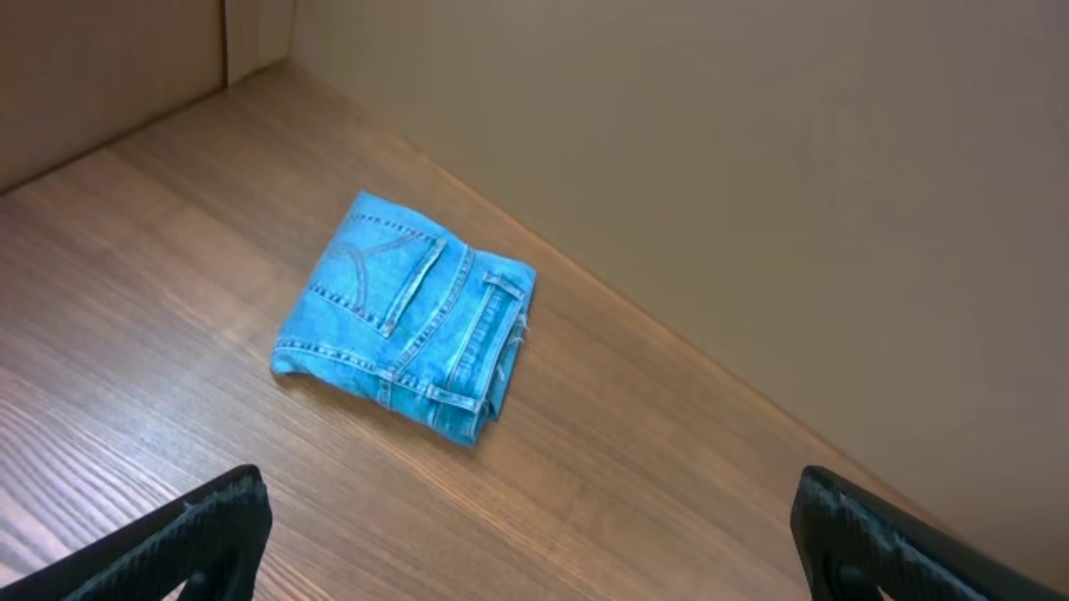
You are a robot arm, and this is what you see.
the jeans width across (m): 0.23
